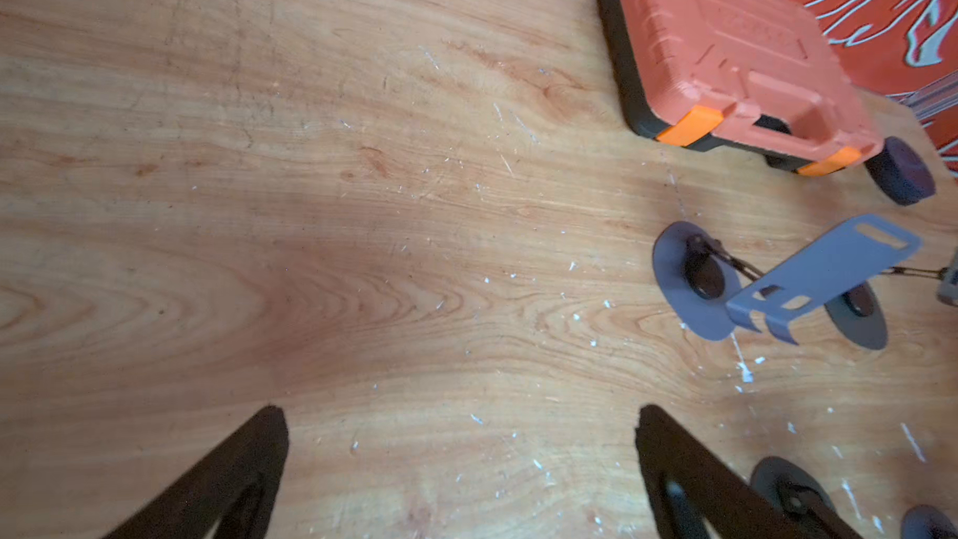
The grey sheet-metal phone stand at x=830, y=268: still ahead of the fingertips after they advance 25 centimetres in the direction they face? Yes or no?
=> No
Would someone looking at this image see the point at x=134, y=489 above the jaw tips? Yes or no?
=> No
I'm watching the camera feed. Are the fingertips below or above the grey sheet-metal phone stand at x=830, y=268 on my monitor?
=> Below
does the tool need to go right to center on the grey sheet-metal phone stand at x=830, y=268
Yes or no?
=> Yes
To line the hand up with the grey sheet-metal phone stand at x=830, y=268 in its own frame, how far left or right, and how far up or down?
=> Right 21.0 centimetres; down 2.4 centimetres
